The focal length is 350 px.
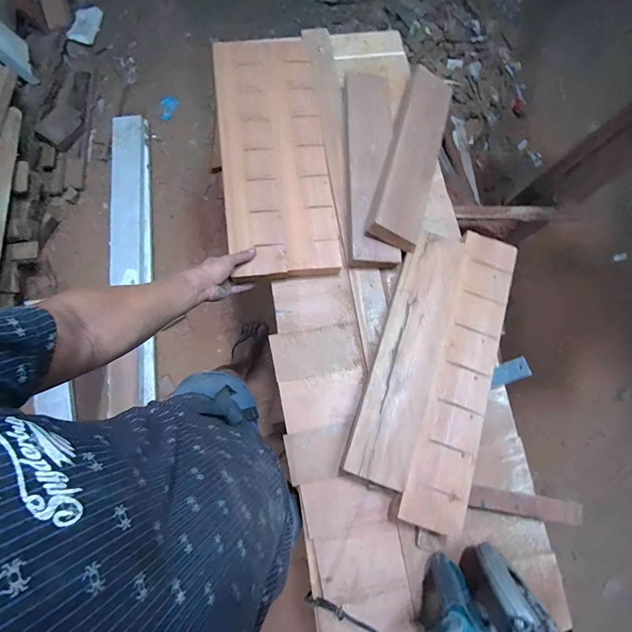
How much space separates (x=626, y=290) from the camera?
5.356 ft

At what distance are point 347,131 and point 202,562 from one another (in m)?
0.815

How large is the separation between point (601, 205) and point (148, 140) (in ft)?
6.998

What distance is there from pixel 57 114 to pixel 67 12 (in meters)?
0.811

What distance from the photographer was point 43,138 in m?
1.514

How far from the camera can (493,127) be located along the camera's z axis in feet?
5.605

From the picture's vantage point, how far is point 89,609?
0.583ft

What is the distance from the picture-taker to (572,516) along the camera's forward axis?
2.080 feet

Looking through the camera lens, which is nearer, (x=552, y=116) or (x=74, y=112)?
(x=74, y=112)

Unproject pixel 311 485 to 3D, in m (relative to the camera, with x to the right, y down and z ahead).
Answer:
(-0.008, 0.319, 0.653)

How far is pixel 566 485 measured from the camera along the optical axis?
4.946 feet

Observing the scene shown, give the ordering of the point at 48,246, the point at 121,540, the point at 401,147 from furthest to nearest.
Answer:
the point at 48,246 > the point at 401,147 > the point at 121,540

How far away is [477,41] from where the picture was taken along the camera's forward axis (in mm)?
1773

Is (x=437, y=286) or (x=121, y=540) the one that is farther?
(x=437, y=286)

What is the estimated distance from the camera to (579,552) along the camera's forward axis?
1.581 m

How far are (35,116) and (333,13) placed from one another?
1.535 metres

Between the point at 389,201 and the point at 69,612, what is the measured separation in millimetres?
699

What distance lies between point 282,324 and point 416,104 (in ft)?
1.972

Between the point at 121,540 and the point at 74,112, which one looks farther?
the point at 74,112

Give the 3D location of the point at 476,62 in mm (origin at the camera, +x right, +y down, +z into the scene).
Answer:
(789, -1245, 1705)

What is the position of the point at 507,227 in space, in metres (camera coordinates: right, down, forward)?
(0.689, -0.318, 1.246)

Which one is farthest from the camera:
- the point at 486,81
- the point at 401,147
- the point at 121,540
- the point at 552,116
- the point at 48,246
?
the point at 552,116

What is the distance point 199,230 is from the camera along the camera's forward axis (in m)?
1.610
